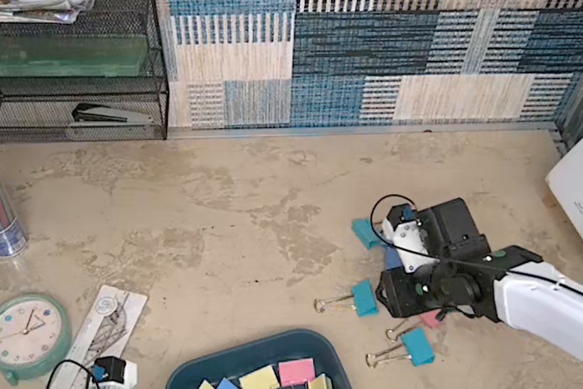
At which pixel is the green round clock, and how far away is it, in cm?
(27, 335), 93.6 cm
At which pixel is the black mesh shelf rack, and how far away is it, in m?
(68, 49), 1.086 m
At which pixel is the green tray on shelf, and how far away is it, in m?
(61, 57), 0.985 m
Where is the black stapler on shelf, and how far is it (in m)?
(84, 111), 1.117 m
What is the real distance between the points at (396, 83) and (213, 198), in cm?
41.6
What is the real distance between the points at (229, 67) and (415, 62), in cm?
34.5
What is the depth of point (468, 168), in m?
1.18
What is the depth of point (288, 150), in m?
1.20
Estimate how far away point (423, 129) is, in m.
1.26
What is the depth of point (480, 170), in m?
1.17
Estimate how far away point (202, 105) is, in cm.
122.4
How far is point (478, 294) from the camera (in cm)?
66.9
